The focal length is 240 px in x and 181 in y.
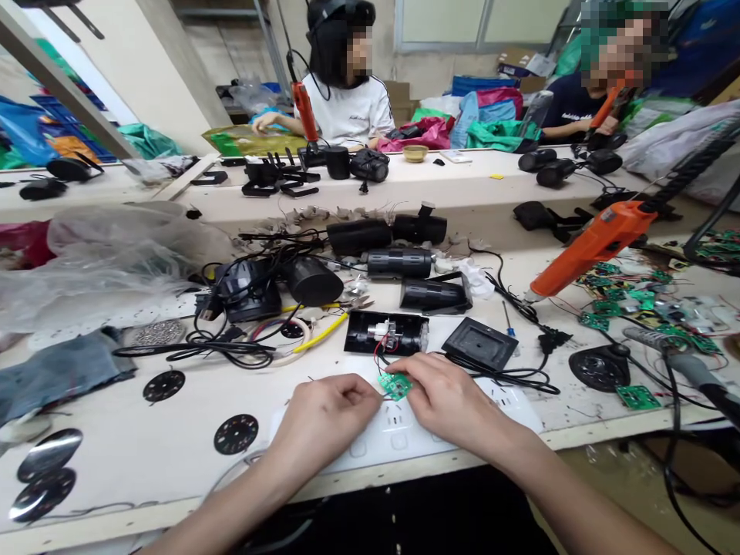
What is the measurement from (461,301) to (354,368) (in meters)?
0.21

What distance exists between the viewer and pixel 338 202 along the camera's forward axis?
0.69 meters

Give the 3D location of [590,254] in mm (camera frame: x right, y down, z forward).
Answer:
(211, -29, 216)

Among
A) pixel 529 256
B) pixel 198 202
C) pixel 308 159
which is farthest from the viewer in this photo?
pixel 308 159

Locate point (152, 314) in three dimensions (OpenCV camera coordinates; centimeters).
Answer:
(-34.5, 7.7, 42.2)

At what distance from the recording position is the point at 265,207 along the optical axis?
0.70 meters

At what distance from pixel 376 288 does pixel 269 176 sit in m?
0.64

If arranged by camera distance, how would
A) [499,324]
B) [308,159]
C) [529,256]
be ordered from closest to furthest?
[499,324] < [529,256] < [308,159]

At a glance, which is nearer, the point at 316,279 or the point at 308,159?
the point at 316,279

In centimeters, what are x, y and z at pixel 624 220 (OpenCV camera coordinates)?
(20.8, -6.1, 18.2)

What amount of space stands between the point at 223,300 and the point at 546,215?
708mm

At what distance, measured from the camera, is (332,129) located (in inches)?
46.21

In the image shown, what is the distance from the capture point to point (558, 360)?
327mm

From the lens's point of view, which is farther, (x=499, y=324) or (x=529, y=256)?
(x=529, y=256)

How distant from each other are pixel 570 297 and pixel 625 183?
2.471 feet

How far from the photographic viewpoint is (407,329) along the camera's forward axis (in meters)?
0.37

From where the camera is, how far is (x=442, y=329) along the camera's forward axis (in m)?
0.37

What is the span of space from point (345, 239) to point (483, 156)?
2.944 ft

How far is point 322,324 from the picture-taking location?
396 mm

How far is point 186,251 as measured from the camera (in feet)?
1.64

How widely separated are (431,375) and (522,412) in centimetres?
13.5

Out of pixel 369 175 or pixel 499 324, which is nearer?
pixel 499 324

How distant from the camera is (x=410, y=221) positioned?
0.48m
